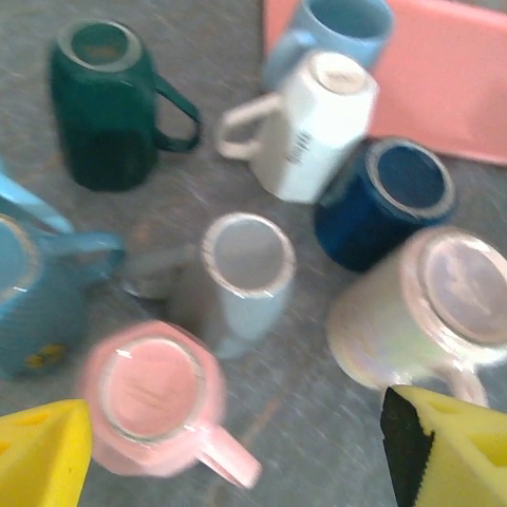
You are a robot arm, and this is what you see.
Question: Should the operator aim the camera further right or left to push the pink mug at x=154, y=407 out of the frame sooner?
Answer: Right

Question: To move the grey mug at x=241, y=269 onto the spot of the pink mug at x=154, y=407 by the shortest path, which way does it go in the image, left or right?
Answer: Left

